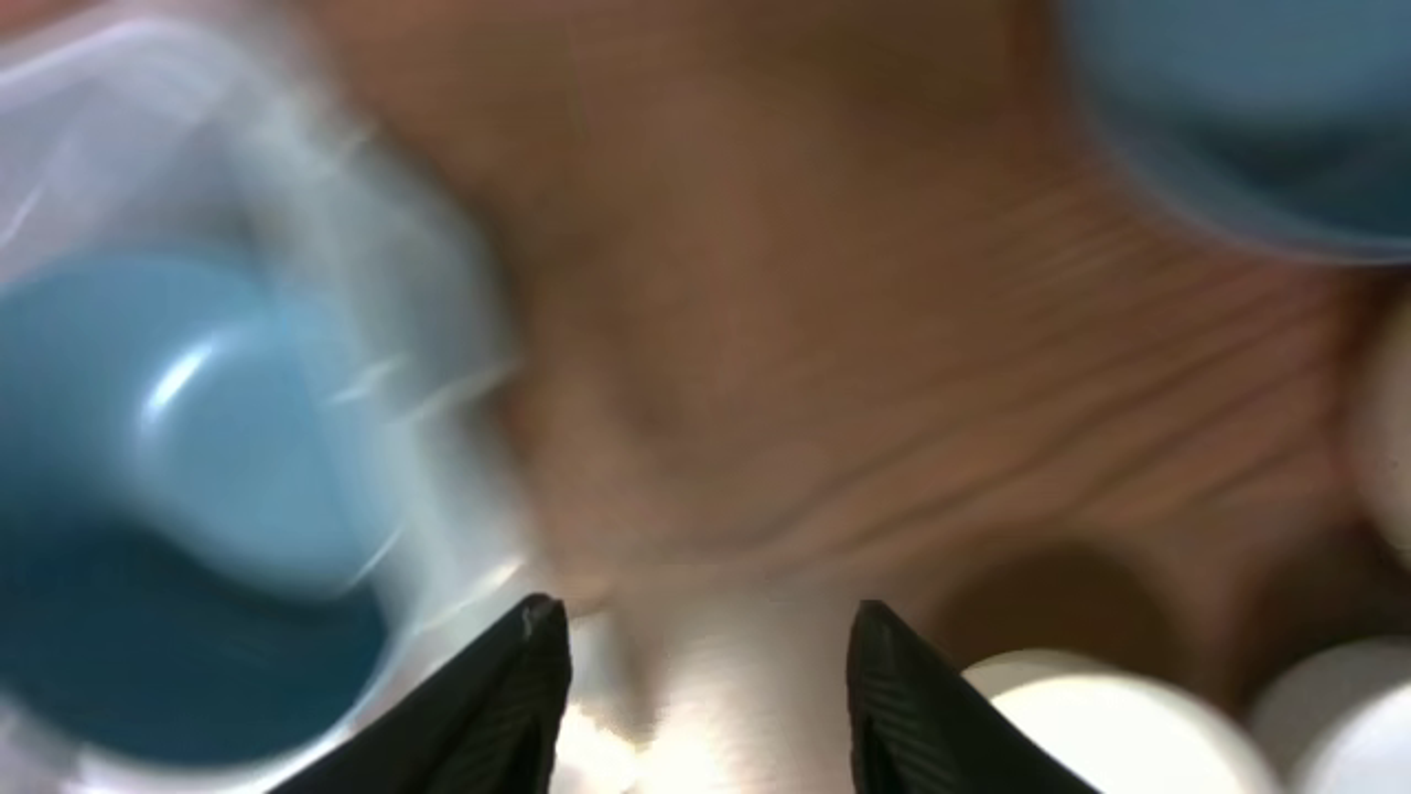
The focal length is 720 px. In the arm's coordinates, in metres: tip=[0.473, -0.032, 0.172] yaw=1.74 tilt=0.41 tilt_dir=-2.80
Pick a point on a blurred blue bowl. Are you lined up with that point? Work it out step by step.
Blurred blue bowl: pixel (1257, 89)
Going straight down, the gripper lands at: (737, 475)
Offset right in the picture ≈ 0.182 m
Offset up in the picture ≈ 0.139 m
Picture right, in the arm's axes = (cos(yaw), sin(yaw)) = (cos(1.74), sin(1.74)) = (-0.168, 0.986)
Picture up, in the arm's axes = (-sin(yaw), cos(yaw)) = (-0.986, -0.168)
Move = offset right × picture right + offset up × picture up = 0.182 × (-0.168, 0.986) + 0.139 × (-0.986, -0.168) = (-0.168, 0.156) m
New position = tip + move = (0.473, -0.032) + (-0.168, 0.156) = (0.305, 0.124) m
Distance to move = √((-0.168)² + 0.156²) = 0.229 m
Lined up (within 0.02 m)? 0.229 ≥ 0.02, so no
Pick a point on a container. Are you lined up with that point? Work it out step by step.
Container: pixel (419, 287)
Going straight down, the gripper lands at: (737, 475)
Offset right in the picture ≈ -0.125 m
Offset up in the picture ≈ 0.072 m
Picture right, in the arm's axes = (cos(yaw), sin(yaw)) = (cos(1.74), sin(1.74)) = (-0.168, 0.986)
Picture up, in the arm's axes = (-sin(yaw), cos(yaw)) = (-0.986, -0.168)
Move = offset right × picture right + offset up × picture up = -0.125 × (-0.168, 0.986) + 0.072 × (-0.986, -0.168) = (-0.050, -0.135) m
New position = tip + move = (0.473, -0.032) + (-0.050, -0.135) = (0.423, -0.167) m
Distance to move = √((-0.050)² + (-0.135)²) = 0.144 m
Lined up (within 0.02 m)? 0.144 ≥ 0.02, so no
